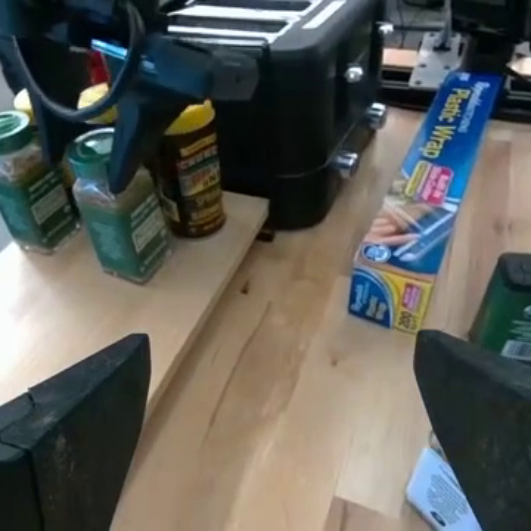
* **lateral correction for the green-lidded jar near (21,179):** Left.
* **forward distance from fingertips along the approach axis to the green-lidded jar near (21,179):** 258 mm.
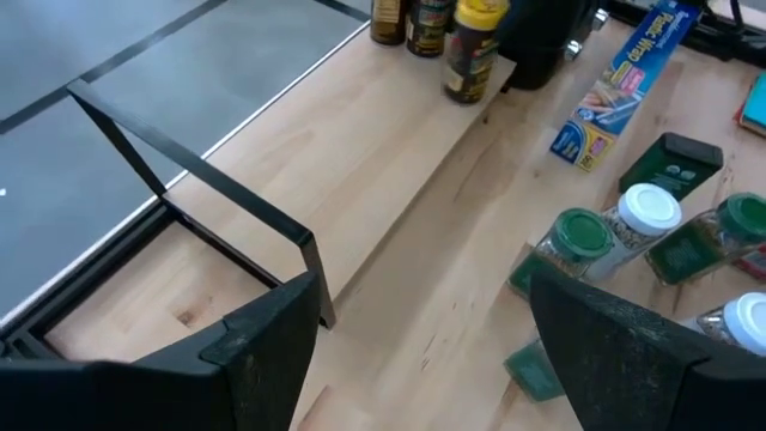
* **lateral correction for the green-lidded jar near (724,232):** Right.
* **forward distance from fingertips along the approach axis to the white-lidded jar near (644,216):** 198 mm.
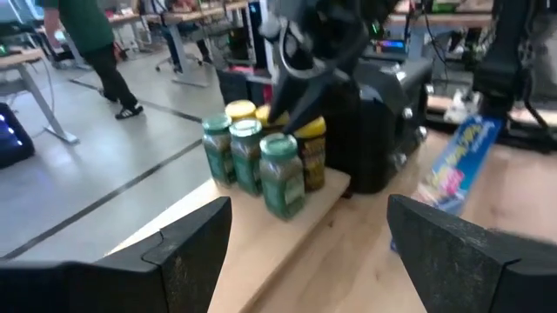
* **lateral correction for the yellow-lidded jar near (240,109):** Left.
* **forward distance from fingertips along the approach axis to the green-lidded jar near (281,165):** 227 mm.
